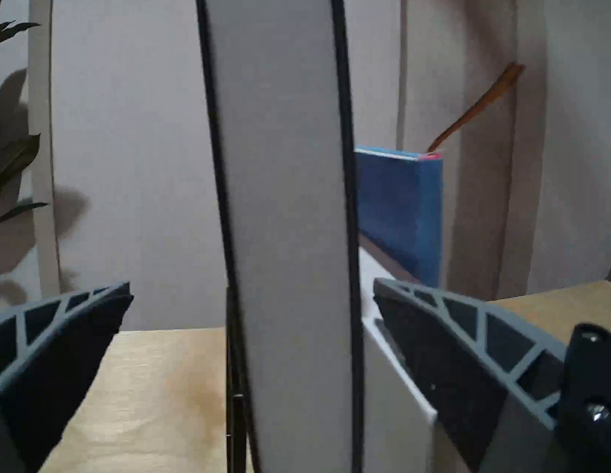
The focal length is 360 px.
farther from camera (pixel (275, 67) vs pixel (527, 272)): pixel (527, 272)
Euclidean distance pixel (95, 203) to pixel (353, 370): 5 feet
pixel (95, 203) distance from lens: 4 feet
direct distance pixel (536, 2)–pixel (275, 67): 7 feet
distance from camera to pixel (536, 2): 5 feet
pixel (353, 370)-pixel (388, 37) closer to camera: pixel (353, 370)
